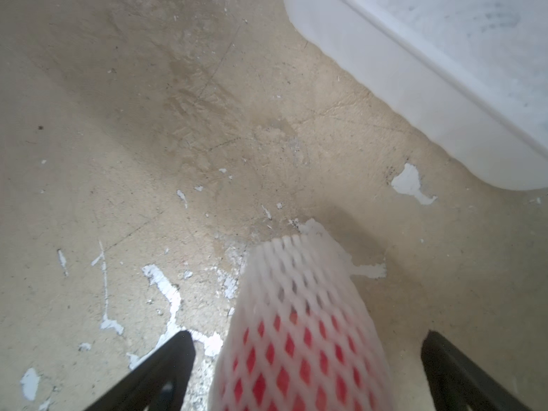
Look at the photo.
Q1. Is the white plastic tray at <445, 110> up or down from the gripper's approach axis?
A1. Up

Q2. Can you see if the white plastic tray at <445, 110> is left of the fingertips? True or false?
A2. False

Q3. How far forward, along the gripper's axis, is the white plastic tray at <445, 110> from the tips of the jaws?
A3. Roughly 0.071 metres

